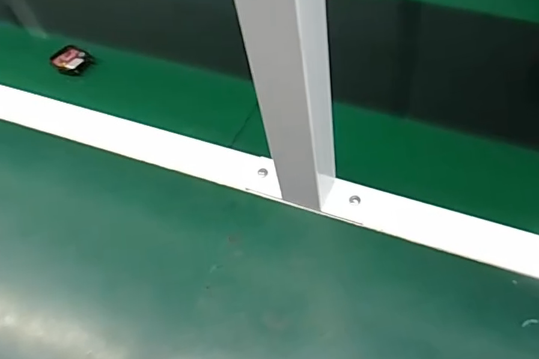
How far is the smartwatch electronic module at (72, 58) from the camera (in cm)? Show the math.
Opposite edges: (49, 60), (94, 60)
Actual size ~ 5.4 cm
Size in pixels = 94 - 49 = 45 px
Focal length ~ 470 px
Distance = focal length * actual size / size in pixels = 470 * 5.4 / 45 = 56.4 cm
